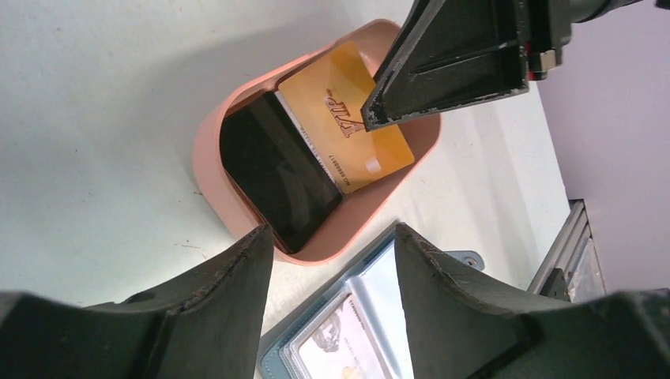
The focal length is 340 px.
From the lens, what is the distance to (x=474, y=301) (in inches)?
2.65

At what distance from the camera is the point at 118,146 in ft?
0.53

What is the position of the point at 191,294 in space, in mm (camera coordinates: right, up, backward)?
(-32, -23, -75)

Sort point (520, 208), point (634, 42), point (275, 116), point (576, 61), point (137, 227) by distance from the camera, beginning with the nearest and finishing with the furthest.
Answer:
point (137, 227) < point (275, 116) < point (520, 208) < point (634, 42) < point (576, 61)

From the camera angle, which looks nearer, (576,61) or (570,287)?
(570,287)

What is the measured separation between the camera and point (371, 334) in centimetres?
23.8

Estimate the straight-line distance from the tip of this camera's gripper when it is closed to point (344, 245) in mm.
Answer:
30

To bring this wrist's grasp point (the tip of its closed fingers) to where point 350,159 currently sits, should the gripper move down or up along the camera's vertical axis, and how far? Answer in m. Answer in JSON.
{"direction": "up", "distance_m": 0.038}

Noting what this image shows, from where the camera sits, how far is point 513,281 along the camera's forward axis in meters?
0.42

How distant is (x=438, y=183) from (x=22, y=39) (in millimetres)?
305

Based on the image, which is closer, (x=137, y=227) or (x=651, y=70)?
(x=137, y=227)

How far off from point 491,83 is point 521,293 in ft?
0.42

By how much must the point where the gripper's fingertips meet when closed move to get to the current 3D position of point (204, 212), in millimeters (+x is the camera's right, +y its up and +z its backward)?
(-70, 6, -34)

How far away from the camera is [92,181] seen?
0.502 ft

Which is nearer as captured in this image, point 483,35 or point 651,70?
point 483,35

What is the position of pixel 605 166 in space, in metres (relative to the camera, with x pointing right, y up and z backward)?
(0.475, 0.044, -0.593)

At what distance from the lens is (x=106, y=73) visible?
16.1cm

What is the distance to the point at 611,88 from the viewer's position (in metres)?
0.54

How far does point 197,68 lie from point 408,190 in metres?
0.19

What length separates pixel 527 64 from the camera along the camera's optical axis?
16.2 centimetres

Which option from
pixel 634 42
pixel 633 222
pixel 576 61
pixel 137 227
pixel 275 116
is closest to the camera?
pixel 137 227

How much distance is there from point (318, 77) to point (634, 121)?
1.945 ft

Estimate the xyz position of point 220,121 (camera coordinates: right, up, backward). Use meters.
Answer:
(-0.051, 0.030, -0.148)

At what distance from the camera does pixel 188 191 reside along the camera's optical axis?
0.590 ft

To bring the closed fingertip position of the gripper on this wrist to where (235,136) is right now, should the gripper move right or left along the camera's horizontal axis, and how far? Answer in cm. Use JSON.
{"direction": "left", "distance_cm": 5.4}

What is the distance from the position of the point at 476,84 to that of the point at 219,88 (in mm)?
142

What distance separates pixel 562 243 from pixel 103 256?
61.4 cm
